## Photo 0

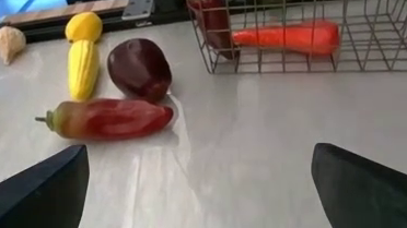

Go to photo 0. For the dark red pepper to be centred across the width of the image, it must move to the right.
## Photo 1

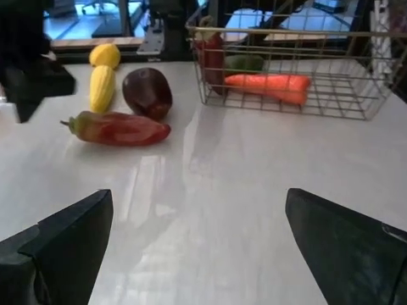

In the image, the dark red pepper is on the left.
